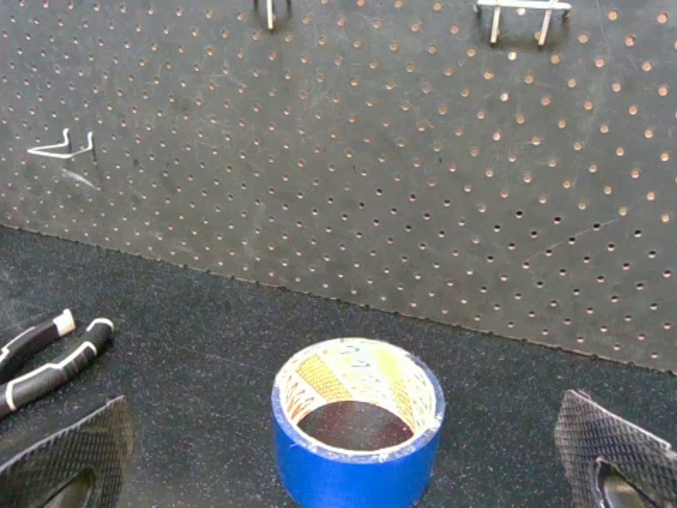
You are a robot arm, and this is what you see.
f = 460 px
Which object lies further away from the lens, the spot at pixel x=298, y=110 or the spot at pixel x=35, y=175? It's the spot at pixel x=35, y=175.
Checking: how far is the spot at pixel x=443, y=309 from my camera right now? Roughly 15 inches.
Who's farther from the camera here, the spot at pixel x=21, y=35 or the spot at pixel x=363, y=102? That's the spot at pixel x=21, y=35.
What's the z-distance of the spot at pixel x=172, y=294 from the camera? It's about 16 inches away.
